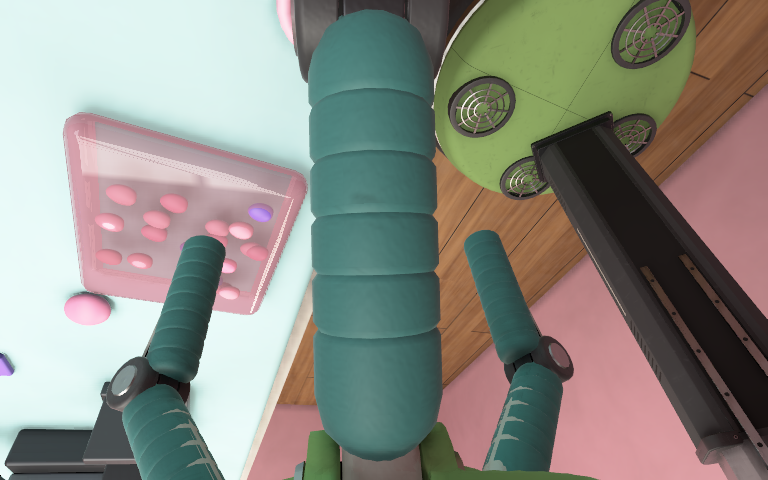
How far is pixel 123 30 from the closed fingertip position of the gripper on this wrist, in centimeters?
18.5

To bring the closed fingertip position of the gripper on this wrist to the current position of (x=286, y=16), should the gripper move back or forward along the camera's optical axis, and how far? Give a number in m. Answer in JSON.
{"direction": "forward", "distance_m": 0.087}

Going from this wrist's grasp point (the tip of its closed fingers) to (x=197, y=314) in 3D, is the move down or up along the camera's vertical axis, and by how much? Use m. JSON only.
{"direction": "down", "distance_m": 0.041}

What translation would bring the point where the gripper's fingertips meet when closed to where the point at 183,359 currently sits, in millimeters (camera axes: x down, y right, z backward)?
(52, -44, 18)

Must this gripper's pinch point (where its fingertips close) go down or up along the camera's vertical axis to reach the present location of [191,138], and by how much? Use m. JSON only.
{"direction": "up", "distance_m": 0.049}

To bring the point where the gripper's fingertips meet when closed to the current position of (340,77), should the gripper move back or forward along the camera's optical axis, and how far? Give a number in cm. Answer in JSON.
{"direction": "back", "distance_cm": 9.0}

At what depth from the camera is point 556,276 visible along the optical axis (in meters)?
1.75

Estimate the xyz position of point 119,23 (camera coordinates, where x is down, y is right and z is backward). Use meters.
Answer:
(-0.116, -0.141, -0.218)

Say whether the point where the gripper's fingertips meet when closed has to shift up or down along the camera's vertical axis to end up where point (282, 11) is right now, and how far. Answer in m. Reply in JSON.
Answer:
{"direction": "up", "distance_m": 0.101}

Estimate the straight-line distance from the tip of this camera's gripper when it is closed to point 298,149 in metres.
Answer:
0.17

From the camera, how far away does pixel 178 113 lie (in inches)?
10.19

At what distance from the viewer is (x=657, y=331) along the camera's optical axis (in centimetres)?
60.5

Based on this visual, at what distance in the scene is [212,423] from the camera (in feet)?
2.15

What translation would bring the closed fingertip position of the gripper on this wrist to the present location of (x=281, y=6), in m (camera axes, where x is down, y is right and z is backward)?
(-0.102, -0.042, -0.083)

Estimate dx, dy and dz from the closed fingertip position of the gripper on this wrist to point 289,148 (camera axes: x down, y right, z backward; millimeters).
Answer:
(-45, -55, -156)

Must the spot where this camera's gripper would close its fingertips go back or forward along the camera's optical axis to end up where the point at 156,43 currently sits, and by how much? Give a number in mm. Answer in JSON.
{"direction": "forward", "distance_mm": 98}

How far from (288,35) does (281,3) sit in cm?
1.6

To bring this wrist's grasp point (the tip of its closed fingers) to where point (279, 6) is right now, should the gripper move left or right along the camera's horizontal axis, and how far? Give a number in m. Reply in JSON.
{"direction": "left", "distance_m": 0.043}
